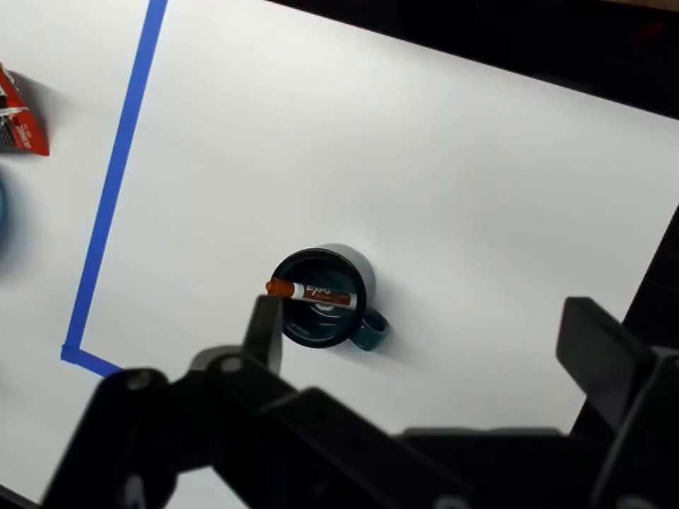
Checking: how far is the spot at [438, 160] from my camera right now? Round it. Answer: 57 centimeters.
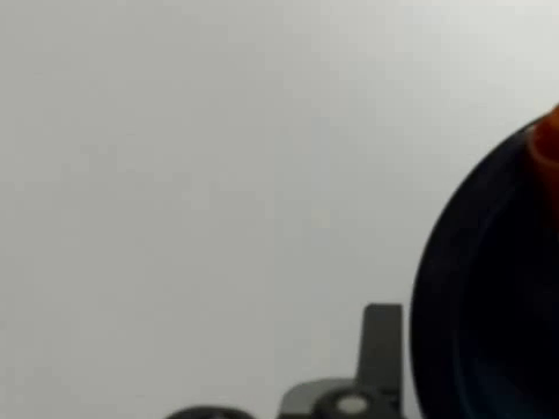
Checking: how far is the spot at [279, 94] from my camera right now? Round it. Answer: 28 centimeters.
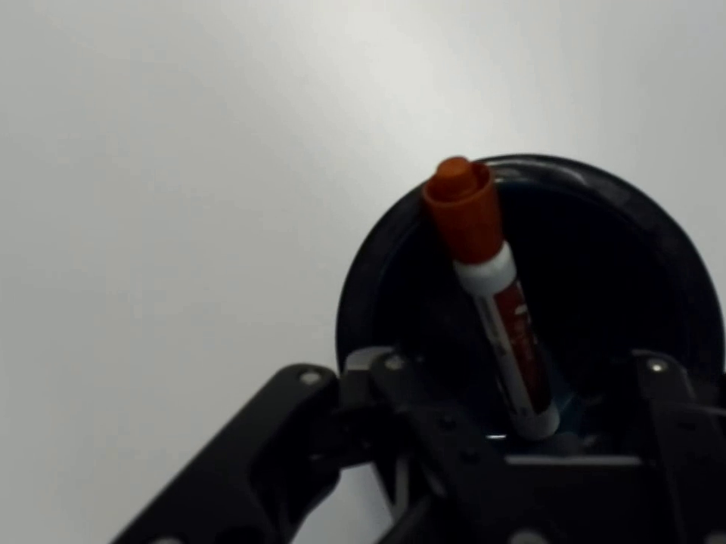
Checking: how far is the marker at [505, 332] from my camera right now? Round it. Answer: 14 centimeters.
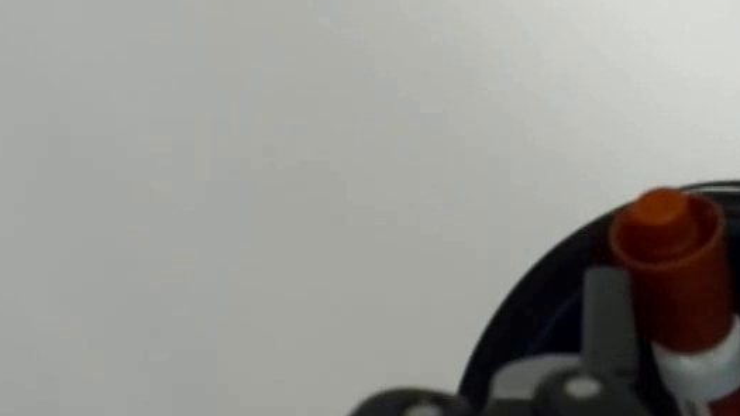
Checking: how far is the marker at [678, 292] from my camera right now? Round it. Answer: 15 centimeters.
